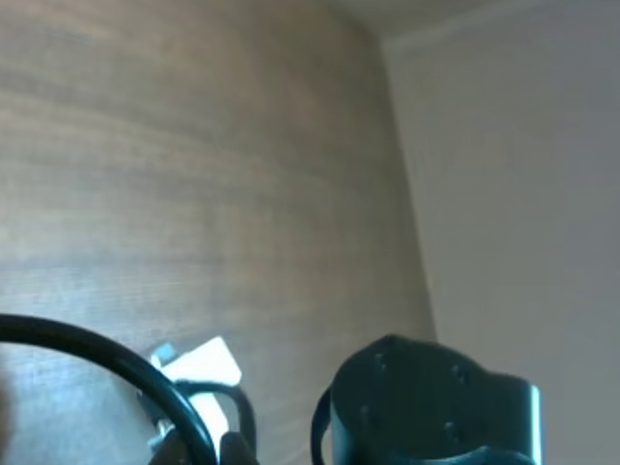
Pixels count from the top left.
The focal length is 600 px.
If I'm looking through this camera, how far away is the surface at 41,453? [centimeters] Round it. Approx. 29 cm
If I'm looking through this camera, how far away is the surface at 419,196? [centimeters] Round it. Approx. 94 cm
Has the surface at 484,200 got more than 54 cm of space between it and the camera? Yes
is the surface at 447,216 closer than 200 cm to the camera Yes
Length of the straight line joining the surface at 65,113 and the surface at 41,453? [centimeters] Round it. Approx. 20 cm
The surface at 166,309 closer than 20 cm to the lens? No
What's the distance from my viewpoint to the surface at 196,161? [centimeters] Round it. Approx. 46 cm
